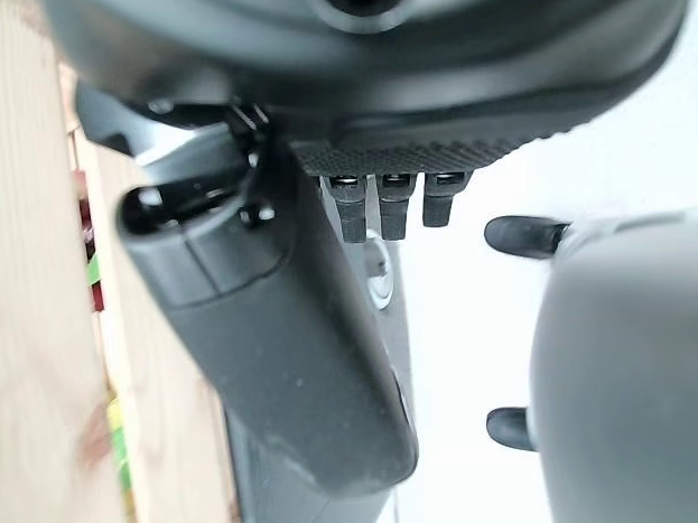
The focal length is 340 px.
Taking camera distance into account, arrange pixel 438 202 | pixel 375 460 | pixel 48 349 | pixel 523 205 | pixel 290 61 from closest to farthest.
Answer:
pixel 290 61 → pixel 375 460 → pixel 438 202 → pixel 48 349 → pixel 523 205

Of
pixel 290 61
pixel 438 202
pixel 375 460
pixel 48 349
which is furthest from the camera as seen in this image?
pixel 48 349

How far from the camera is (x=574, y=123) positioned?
64mm

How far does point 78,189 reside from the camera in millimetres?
255

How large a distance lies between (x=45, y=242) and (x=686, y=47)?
74.5cm

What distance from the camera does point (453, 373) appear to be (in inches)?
23.44

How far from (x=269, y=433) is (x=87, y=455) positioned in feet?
0.720

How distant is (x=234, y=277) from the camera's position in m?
0.058

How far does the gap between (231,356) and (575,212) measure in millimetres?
586

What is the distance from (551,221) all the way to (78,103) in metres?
0.588

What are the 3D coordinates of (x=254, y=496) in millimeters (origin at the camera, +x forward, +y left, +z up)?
(294, 83, -208)

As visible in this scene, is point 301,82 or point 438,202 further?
point 438,202

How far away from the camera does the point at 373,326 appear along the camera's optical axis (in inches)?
3.14

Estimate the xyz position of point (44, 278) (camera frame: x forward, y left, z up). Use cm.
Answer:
(22.3, 19.9, -1.1)

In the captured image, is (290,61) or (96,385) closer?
(290,61)

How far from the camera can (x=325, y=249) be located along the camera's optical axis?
0.221 ft

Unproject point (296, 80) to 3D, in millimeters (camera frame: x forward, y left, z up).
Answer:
(53, 8, 28)

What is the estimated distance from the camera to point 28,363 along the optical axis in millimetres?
205

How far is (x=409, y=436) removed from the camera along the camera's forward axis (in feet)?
0.302

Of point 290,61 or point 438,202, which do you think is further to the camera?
point 438,202

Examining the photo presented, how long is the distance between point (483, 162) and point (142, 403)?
0.279 metres

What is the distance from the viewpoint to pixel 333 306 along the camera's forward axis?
6.8 cm
